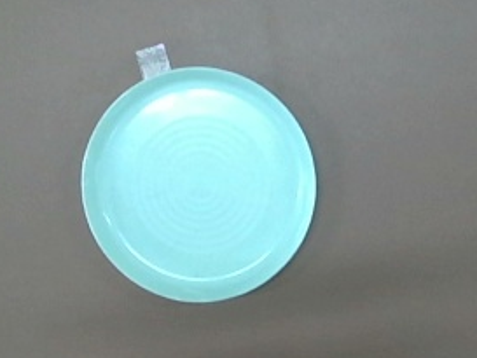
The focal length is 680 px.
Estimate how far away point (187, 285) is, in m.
0.55
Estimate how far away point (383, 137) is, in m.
0.54
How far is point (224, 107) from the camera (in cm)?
53.2
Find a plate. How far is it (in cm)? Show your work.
Location: (200, 185)
Edge pixels: (199, 67), (199, 301)
Size in pixels = 301 - 67 = 234 px
True size ≈ 18.6 cm
Distance = focal length · true size / size in pixels = 680 · 18.6 / 234 = 54.1 cm
